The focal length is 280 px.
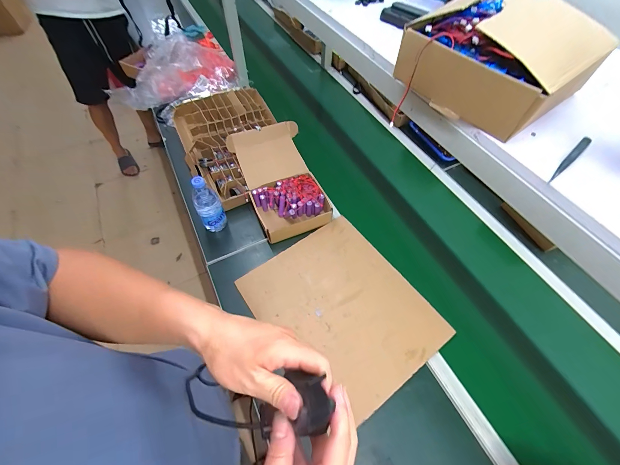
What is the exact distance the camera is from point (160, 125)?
1122mm

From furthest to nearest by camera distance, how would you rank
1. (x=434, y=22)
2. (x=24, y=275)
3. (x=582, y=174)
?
(x=434, y=22) → (x=582, y=174) → (x=24, y=275)

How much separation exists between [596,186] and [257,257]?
71.8 centimetres

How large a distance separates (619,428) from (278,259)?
1185 mm

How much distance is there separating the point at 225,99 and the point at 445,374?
1080 millimetres

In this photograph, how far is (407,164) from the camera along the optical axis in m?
1.404

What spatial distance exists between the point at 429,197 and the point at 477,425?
1005 mm

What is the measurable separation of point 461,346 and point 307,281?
95.5 centimetres

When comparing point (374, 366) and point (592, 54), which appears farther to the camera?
point (374, 366)

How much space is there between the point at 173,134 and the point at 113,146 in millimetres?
1093

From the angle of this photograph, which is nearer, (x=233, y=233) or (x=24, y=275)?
(x=24, y=275)

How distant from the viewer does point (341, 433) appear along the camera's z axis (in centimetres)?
25.1

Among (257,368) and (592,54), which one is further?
(592,54)

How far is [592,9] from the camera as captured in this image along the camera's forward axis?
1.741 ft

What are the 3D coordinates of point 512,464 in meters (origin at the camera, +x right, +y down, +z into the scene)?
(0.414, 0.472, 0.571)

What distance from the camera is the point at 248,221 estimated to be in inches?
35.09

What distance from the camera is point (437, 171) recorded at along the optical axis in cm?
107.2

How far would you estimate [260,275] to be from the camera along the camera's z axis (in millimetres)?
794

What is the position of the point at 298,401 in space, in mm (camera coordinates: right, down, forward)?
(-10, 147, 244)

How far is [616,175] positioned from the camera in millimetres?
337

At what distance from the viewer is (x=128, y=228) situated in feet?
6.139

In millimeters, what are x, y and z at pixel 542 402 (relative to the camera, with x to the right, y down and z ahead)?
(847, 619, 1022)

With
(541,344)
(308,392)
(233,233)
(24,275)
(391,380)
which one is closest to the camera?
(308,392)
